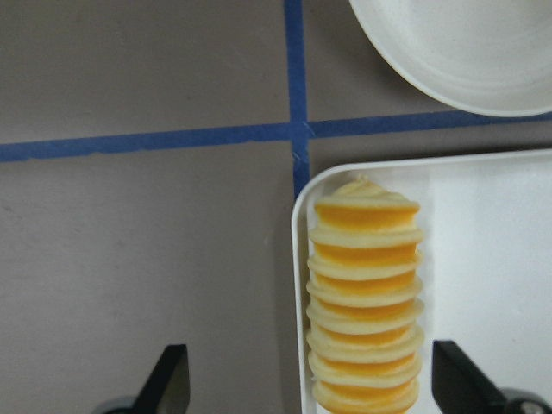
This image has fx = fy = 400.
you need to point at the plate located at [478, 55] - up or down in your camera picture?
up
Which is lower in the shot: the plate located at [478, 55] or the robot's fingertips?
the robot's fingertips
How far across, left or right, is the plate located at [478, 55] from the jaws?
right: 10.0 cm
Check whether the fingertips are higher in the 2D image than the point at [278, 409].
yes
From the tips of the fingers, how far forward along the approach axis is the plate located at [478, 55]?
8.0 cm
